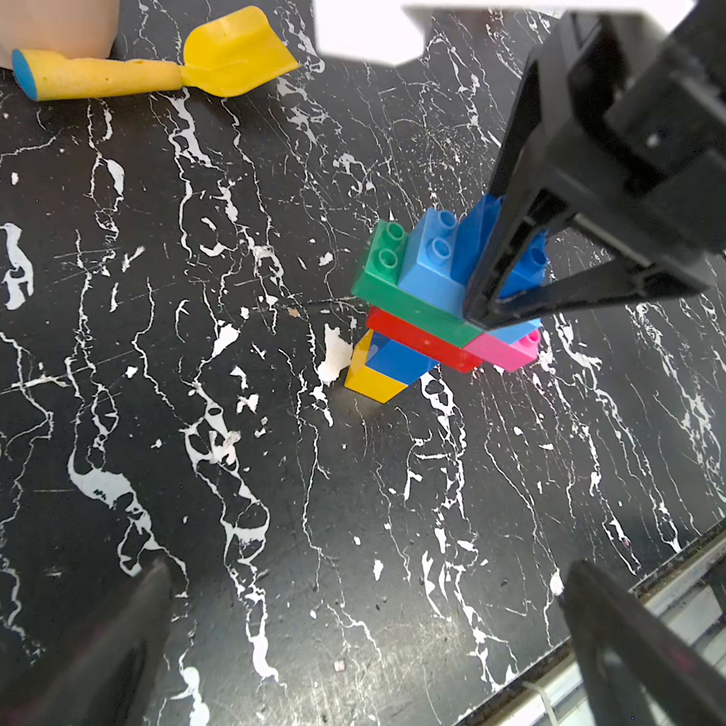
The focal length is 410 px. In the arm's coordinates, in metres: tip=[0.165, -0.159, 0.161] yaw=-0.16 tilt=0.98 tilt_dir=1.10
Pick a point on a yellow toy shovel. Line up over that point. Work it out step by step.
Yellow toy shovel: at (232, 55)
Where the gripper would land: (257, 570)
Error right in the picture ~ -0.063 m
Error up in the picture ~ 0.361 m
Picture right, in the arm's axes = (cos(yaw), sin(yaw)) = (cos(-0.16), sin(-0.16)) = (0.987, -0.159)
Picture up, in the arm's axes = (-sin(yaw), cos(yaw)) = (0.159, 0.987)
Move = error right * picture right + error up * picture up = -0.063 * (0.987, -0.159) + 0.361 * (0.159, 0.987) = (-0.005, 0.366) m
Goal = tip + move = (0.165, -0.159) + (-0.005, 0.366) = (0.160, 0.207) m
Distance to move = sqrt((-0.005)**2 + 0.366**2) = 0.366 m
Already lined up (within 0.02 m)? 0.366 >= 0.02, so no
